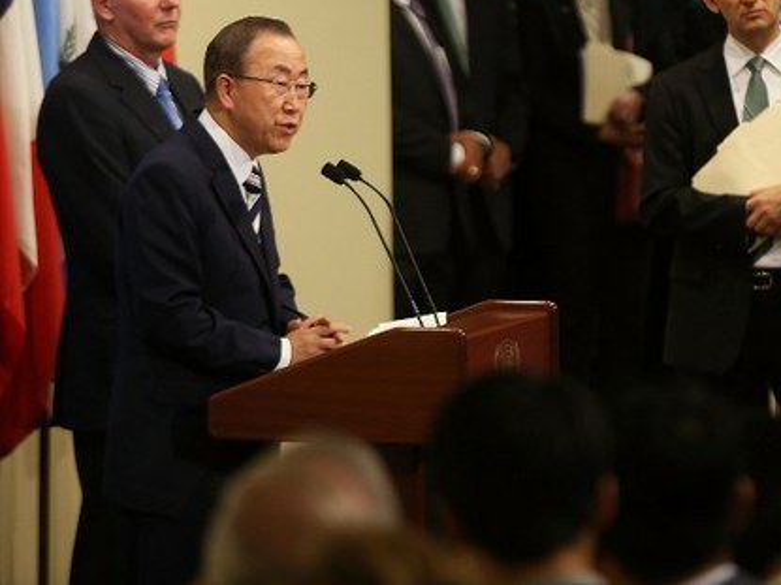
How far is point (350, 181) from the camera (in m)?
9.648
